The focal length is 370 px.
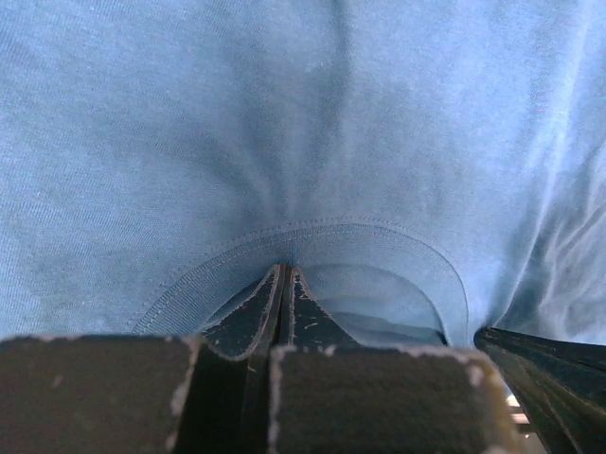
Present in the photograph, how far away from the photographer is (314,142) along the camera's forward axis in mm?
131

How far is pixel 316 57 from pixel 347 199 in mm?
53

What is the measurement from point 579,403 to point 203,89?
0.192 m

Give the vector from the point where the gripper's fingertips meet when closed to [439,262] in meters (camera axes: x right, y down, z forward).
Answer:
(0.071, -0.002, 0.024)

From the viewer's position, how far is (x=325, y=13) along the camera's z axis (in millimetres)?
113

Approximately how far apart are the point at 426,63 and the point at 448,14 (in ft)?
0.055

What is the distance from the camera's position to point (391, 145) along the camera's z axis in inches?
5.52

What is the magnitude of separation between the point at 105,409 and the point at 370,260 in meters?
0.139

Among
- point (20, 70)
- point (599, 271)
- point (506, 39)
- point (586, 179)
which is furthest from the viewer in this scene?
point (599, 271)

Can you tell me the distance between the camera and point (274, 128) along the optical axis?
0.410 ft

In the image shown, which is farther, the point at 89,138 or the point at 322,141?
the point at 322,141

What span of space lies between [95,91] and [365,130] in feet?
0.285

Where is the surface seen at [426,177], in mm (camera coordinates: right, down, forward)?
(51, -21, 151)

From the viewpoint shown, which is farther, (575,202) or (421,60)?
(575,202)

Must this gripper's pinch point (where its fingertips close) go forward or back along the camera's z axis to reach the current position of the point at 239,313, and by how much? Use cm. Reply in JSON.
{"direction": "back", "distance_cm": 5.5}

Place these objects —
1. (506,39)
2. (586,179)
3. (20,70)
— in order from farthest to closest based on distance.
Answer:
(586,179) > (506,39) > (20,70)

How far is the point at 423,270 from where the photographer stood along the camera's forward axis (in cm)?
17.2

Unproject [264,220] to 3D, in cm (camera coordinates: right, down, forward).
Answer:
(-1.4, -0.3, 13.9)

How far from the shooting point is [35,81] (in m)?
0.097

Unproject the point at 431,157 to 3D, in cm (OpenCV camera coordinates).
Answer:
(5.2, -2.9, 14.7)

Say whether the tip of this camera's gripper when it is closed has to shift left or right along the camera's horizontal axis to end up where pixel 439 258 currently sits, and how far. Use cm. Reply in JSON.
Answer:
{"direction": "right", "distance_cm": 7.0}

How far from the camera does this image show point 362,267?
0.161 meters

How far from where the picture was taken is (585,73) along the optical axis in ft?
0.502

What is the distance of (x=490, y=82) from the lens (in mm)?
142

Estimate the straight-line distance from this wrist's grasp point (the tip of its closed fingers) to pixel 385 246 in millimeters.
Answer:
44

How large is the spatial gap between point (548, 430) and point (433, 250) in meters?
0.107
